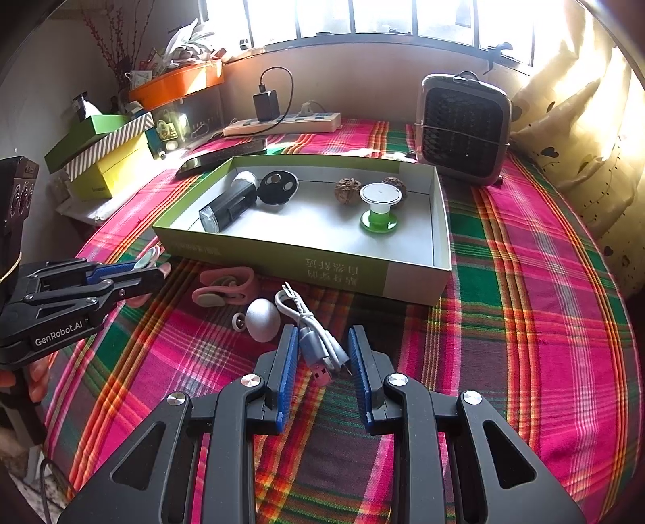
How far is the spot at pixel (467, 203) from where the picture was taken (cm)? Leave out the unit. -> 23.2
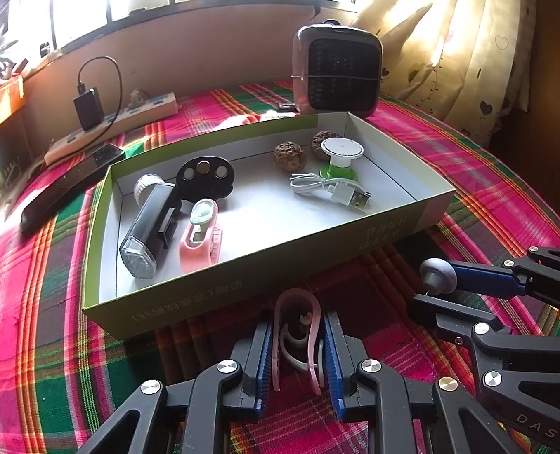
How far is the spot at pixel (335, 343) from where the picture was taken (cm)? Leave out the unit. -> 8.6
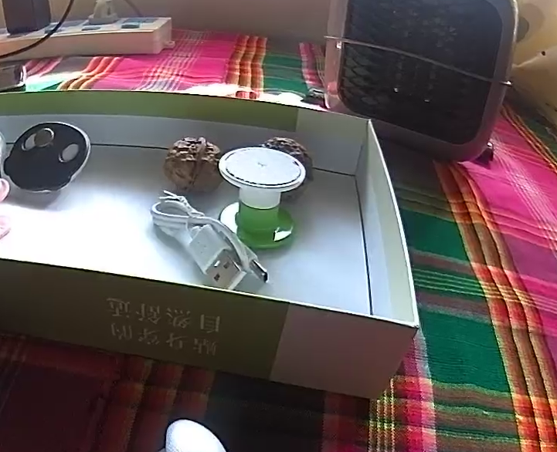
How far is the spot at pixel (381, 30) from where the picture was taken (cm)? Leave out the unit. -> 27.4
